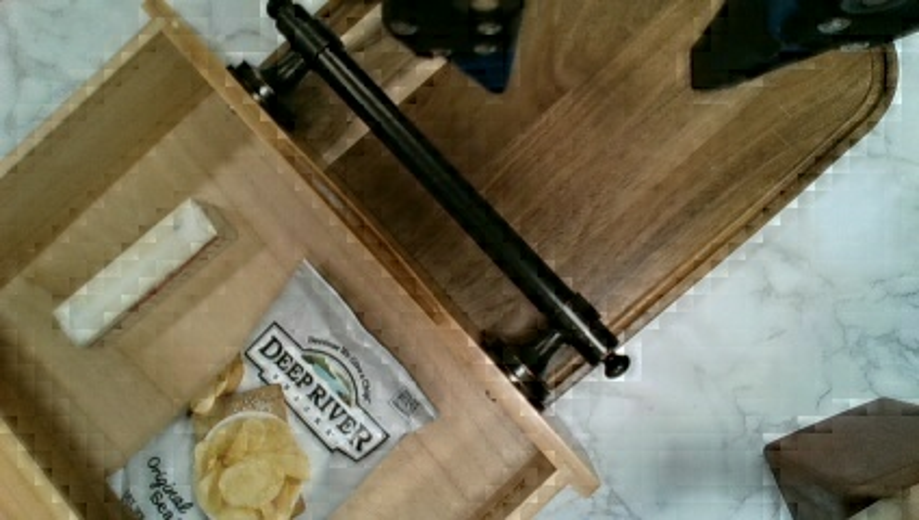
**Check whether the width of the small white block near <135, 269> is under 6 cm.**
yes

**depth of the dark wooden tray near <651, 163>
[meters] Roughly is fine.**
I'd say 0.44 m.

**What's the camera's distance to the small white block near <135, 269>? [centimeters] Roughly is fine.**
Estimated at 42 cm.

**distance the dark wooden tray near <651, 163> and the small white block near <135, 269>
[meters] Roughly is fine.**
Looks like 0.34 m.

